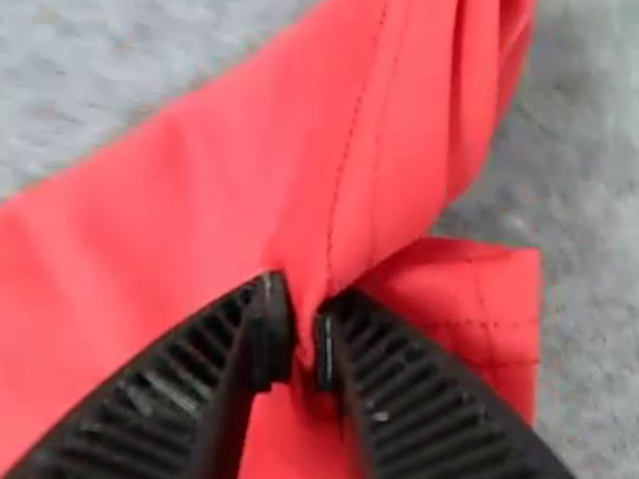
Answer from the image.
<question>How far does pixel (49, 339) lie from the point of view of this shot? Reply in plain English.</question>
<answer>That's 190 mm.</answer>
<question>What's the camera depth reading for pixel (152, 10)? Reply in plain English.</question>
<answer>Roughly 214 mm from the viewpoint.</answer>
<question>From where the camera sits, does pixel (156, 293) lie nearer than pixel (494, 456)?</question>
<answer>no</answer>
<question>What is the depth value of pixel (118, 56)? Reply in plain English.</question>
<answer>214 mm or so.</answer>
<question>Pick the nearer of pixel (149, 151) and pixel (414, 79). Reply in plain English.</question>
<answer>Pixel (414, 79) is nearer the lens.</answer>
<question>How far is pixel (152, 10) away from pixel (118, 56)? Reply in plain English.</question>
<answer>Somewhere around 17 mm.</answer>
